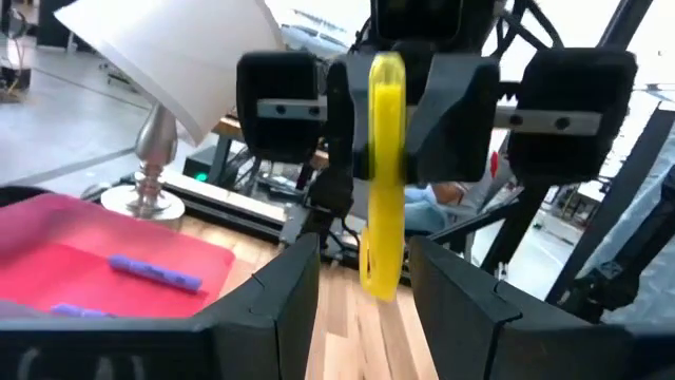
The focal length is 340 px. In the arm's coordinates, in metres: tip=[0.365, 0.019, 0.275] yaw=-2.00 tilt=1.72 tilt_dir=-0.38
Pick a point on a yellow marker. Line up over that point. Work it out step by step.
Yellow marker: at (384, 168)
Spot straight below the gripper: (371, 252)
Error right in the picture ≈ -0.006 m (measured in the arm's xy plane; from this camera angle, the point appears right of the landing spot)
Error up in the picture ≈ 0.001 m
Picture right, in the arm's axes = (cos(yaw), sin(yaw)) = (cos(-2.00), sin(-2.00)) = (-0.416, -0.909)
Picture up, in the arm's axes = (-sin(yaw), cos(yaw)) = (0.909, -0.416)
Move = error right × picture right + error up × picture up = -0.006 × (-0.416, -0.909) + 0.001 × (0.909, -0.416) = (0.003, 0.005) m
Target = tip + move = (0.365, 0.019) + (0.003, 0.005) = (0.368, 0.024) m
Length of the move = √(0.003² + 0.005²) = 0.006 m
Lined up before the move (within 0.02 m)? 0.006 < 0.02, so yes
